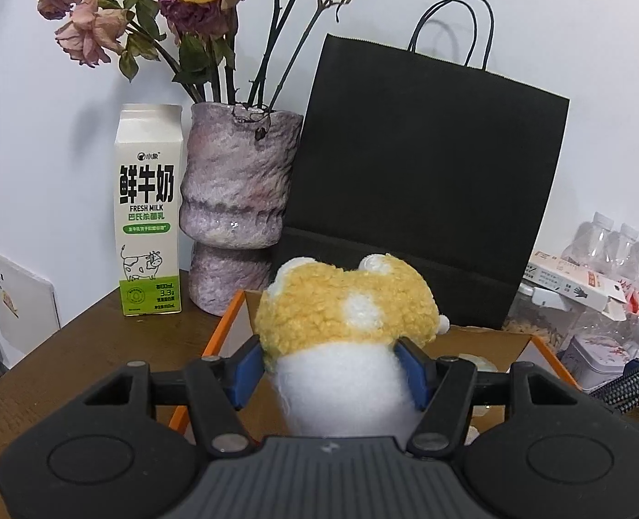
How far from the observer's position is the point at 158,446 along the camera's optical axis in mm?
54

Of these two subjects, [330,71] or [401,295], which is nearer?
[401,295]

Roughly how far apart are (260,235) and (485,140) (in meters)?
0.25

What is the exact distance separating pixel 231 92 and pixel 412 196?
0.21 m

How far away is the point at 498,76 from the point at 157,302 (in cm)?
43.8

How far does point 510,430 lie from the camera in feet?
0.19

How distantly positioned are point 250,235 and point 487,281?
0.823ft

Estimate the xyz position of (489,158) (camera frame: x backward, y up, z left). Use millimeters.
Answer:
(-287, 96, -160)

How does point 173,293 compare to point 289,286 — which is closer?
point 289,286

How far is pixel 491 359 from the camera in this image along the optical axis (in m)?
0.34

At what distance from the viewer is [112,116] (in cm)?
45.7

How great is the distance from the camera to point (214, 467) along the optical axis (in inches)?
2.01

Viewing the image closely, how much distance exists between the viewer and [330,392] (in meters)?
0.12

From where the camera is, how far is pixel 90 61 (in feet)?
0.71

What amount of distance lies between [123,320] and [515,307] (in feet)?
1.49

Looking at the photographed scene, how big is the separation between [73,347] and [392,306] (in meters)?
0.33

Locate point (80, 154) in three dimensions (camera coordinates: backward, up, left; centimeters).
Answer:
(-49.0, 18.9, 43.5)

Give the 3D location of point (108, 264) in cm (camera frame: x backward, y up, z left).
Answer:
(-55.5, -0.9, 39.6)

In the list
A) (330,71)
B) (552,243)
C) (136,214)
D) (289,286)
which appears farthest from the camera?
(552,243)

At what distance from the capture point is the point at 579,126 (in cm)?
34.1

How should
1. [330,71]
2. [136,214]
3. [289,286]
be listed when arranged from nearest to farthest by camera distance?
[289,286]
[330,71]
[136,214]

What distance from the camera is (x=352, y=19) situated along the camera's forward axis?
35.6cm

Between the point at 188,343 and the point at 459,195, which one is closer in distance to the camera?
the point at 459,195
